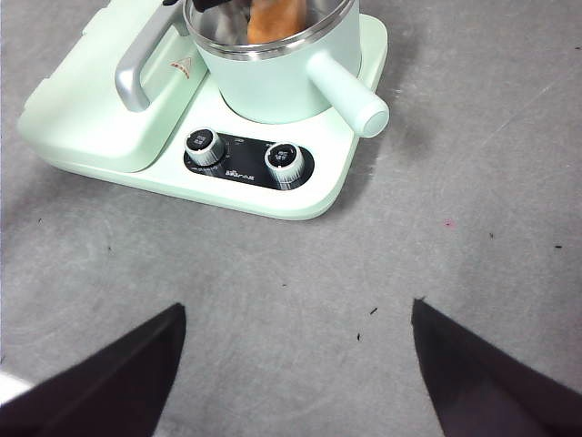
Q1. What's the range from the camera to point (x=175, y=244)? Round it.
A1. 17 inches

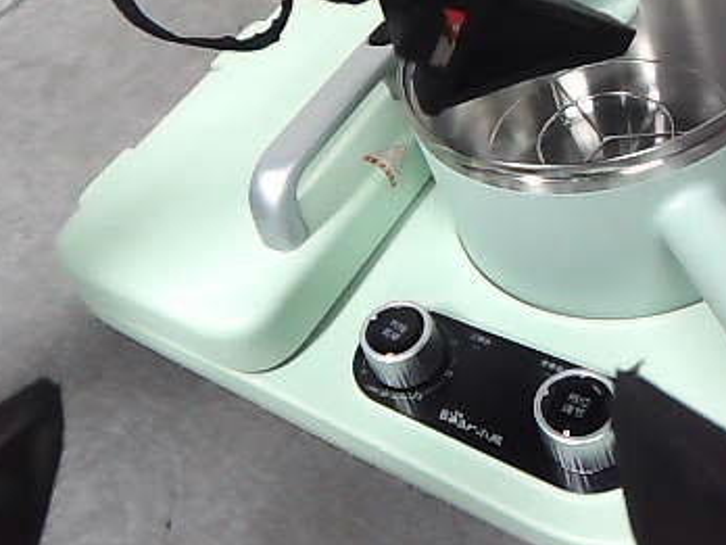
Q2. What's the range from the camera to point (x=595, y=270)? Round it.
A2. 15 inches

